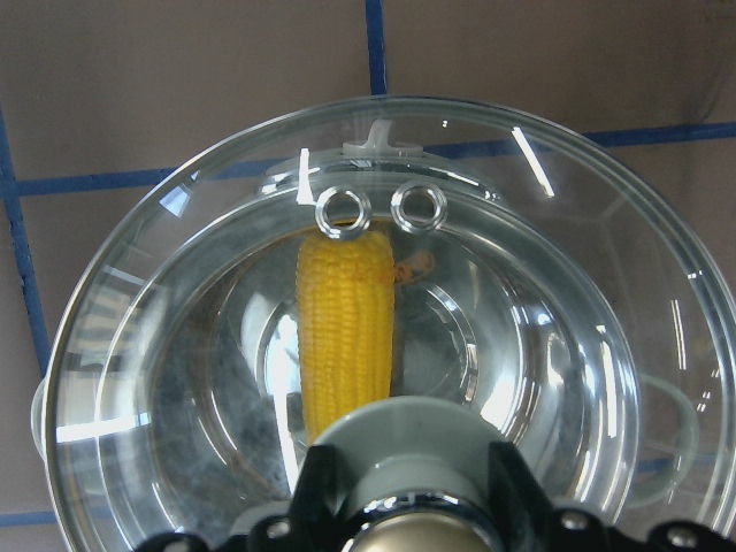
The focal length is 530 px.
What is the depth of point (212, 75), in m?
0.323
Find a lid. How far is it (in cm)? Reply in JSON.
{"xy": [461, 230], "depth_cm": 24.0}
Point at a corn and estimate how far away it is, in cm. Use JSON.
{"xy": [343, 276], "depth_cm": 26.1}
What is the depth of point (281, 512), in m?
0.118
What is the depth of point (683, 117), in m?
0.335
